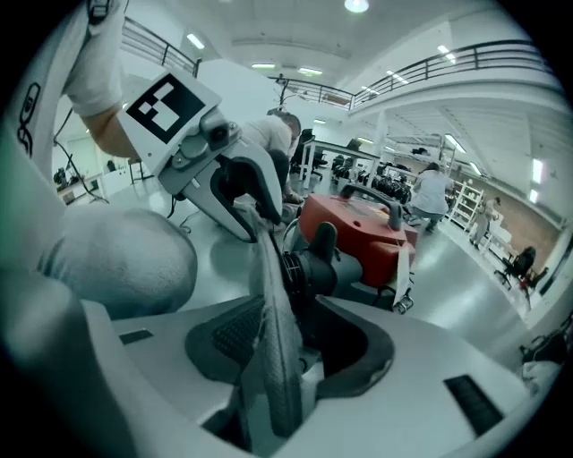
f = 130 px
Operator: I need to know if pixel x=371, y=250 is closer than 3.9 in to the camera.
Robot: No
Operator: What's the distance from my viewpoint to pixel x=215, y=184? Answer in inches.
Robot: 5.2 in or so.
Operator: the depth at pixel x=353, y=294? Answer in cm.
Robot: 17.2 cm.
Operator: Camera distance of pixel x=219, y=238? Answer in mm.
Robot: Pixel x=219, y=238 sits about 789 mm away.
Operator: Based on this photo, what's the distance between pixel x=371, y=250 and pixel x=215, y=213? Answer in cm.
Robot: Approximately 19.4 cm.
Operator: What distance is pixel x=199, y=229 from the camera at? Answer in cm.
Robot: About 83.5 cm from the camera.
